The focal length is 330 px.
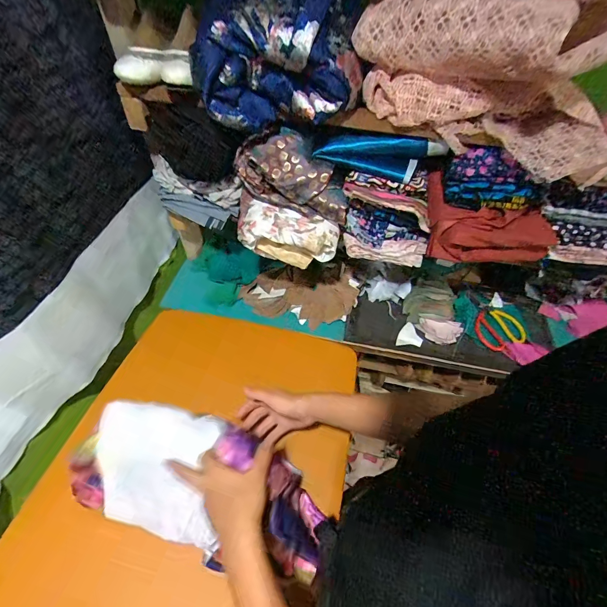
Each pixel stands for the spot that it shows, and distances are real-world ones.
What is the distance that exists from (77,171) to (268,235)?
0.394 meters

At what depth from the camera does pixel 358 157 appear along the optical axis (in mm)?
630

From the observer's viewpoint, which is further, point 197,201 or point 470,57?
point 197,201

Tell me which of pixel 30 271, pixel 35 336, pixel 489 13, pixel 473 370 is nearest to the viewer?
pixel 489 13

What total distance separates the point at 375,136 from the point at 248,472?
575 mm

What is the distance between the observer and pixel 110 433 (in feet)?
1.527

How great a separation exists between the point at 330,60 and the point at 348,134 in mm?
130

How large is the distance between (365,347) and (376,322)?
0.075 m

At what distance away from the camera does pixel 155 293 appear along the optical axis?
107.6cm

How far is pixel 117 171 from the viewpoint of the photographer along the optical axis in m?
0.722

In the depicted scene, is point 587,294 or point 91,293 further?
point 587,294

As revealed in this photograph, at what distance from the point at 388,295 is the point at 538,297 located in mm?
459

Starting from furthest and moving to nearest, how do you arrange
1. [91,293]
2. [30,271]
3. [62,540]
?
[91,293] → [30,271] → [62,540]

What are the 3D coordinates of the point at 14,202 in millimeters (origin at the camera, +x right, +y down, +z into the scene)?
(-465, -163, 538)

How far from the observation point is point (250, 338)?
2.616 ft

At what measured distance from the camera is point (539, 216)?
627mm

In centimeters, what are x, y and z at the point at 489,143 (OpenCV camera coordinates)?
(31.8, -27.4, 57.1)

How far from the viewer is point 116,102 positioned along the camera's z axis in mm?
674

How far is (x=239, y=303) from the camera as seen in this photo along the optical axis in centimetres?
91.8

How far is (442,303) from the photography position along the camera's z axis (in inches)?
35.30

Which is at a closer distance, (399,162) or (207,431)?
(207,431)

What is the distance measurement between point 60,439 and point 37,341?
23.1 cm

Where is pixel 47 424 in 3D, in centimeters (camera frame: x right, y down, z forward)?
(-52.9, 24.9, 69.0)
